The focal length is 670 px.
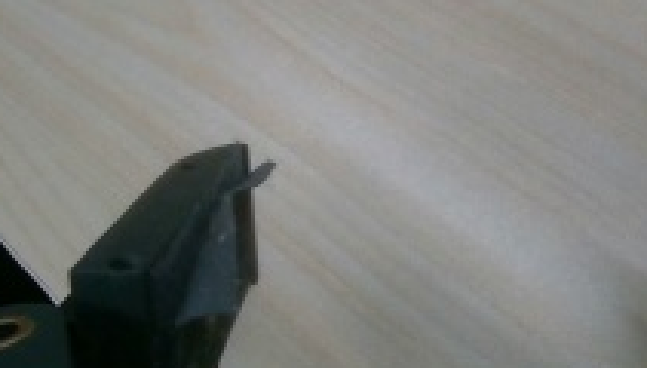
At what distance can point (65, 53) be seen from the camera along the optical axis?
17.5cm

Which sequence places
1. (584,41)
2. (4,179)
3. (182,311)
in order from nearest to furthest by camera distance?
1. (182,311)
2. (584,41)
3. (4,179)

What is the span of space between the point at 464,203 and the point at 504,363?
0.032 meters

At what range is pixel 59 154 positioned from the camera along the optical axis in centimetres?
16.2

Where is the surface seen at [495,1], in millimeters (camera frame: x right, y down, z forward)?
(41, -43, 152)

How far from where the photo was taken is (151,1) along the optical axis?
177 mm

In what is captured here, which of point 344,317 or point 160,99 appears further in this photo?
point 160,99

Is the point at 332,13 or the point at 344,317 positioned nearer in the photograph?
the point at 344,317

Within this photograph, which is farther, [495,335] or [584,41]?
[584,41]

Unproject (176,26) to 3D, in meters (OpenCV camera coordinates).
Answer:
(-0.036, -0.040, 0.171)

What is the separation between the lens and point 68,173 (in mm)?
159

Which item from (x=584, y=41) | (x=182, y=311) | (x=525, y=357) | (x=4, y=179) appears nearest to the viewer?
(x=182, y=311)

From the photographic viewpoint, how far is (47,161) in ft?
0.531

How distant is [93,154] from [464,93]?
0.280ft

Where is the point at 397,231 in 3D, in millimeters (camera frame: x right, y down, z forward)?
(15, 9, 135)

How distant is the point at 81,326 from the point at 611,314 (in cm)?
9.1

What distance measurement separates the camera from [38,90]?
0.564 ft

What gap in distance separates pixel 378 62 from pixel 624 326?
0.253 ft

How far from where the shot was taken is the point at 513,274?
0.411 feet

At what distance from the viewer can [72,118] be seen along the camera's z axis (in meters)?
0.166

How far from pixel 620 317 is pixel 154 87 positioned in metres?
0.115

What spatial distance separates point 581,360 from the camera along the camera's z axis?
11.6cm
